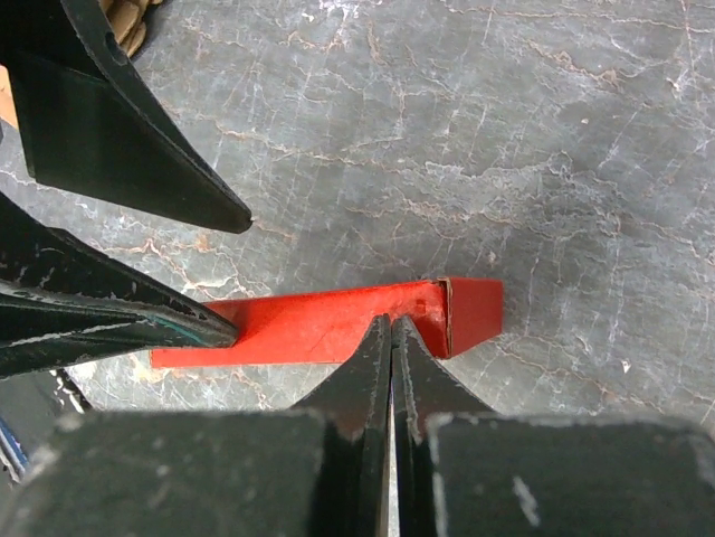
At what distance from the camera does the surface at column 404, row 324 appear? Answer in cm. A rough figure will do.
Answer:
Maybe 13 cm.
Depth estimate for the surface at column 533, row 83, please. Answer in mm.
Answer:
224 mm or so.
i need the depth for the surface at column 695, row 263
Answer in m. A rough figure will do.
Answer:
The depth is 0.18 m.
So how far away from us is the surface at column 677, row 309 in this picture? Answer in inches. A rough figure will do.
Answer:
7 in from the camera.
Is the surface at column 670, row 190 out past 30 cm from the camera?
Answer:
No
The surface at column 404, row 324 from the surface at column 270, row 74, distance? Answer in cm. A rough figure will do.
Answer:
It's about 23 cm.
